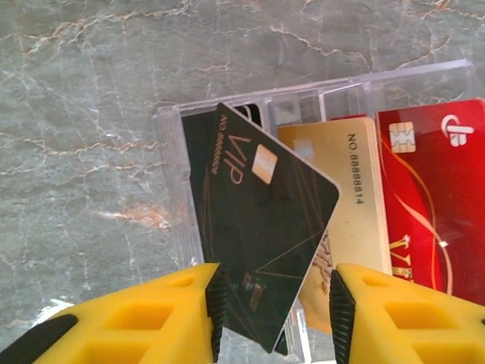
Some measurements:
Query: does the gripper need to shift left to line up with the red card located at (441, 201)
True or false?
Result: false
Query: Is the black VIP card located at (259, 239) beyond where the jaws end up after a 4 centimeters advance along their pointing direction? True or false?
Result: false
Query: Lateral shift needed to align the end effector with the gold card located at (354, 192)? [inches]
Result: 1.0 inches to the right
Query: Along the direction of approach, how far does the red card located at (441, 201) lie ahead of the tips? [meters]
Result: 0.035 meters
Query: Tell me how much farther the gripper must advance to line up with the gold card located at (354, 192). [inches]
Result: 1.4 inches
